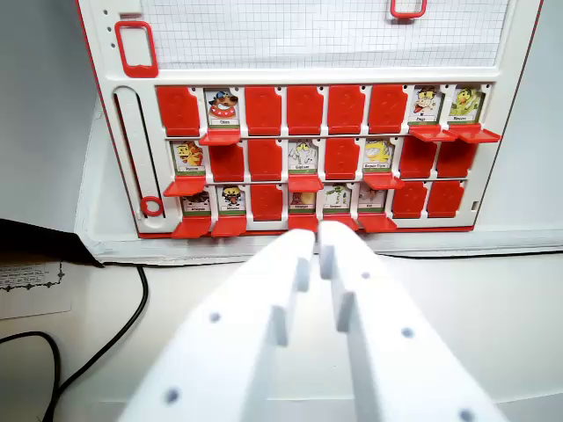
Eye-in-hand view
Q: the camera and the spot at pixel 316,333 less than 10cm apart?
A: Nope.
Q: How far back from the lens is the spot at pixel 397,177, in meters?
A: 0.260
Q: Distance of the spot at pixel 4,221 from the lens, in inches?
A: 7.8
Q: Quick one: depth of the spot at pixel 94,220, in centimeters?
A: 29.2
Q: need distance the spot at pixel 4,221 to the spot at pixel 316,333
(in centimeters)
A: 25.0
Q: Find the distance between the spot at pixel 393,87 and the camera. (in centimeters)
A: 22.6
